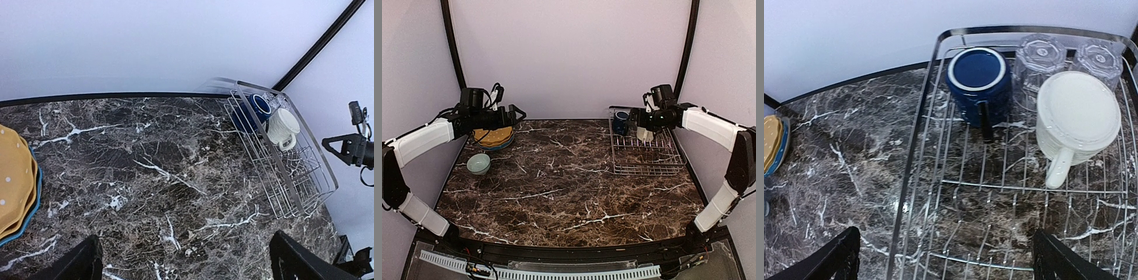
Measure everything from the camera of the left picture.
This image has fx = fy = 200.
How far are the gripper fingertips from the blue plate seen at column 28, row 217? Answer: 9.5 inches
